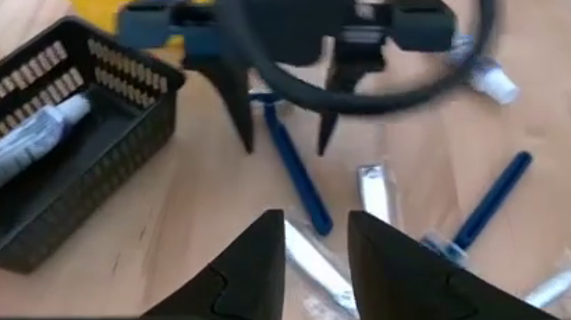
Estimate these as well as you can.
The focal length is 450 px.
> From the camera's view, does the white tube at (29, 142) add to the count of things on the gripper's left side? Return JSON.
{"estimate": "yes"}
> Does moving the white tube to the image centre require decreasing its x-coordinate? Return JSON.
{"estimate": "no"}
